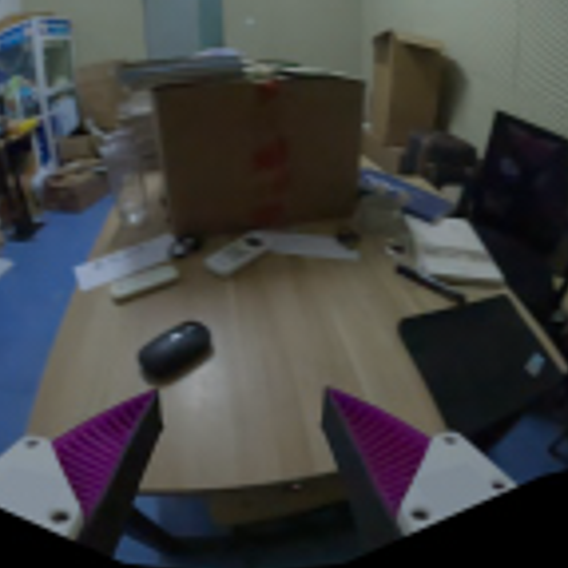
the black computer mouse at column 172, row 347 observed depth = 0.41 metres.
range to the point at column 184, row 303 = 0.52 metres.
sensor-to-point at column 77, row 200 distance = 2.31 metres.
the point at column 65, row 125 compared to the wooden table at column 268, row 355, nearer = The wooden table at column 268, row 355.
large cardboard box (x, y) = column 256, row 148
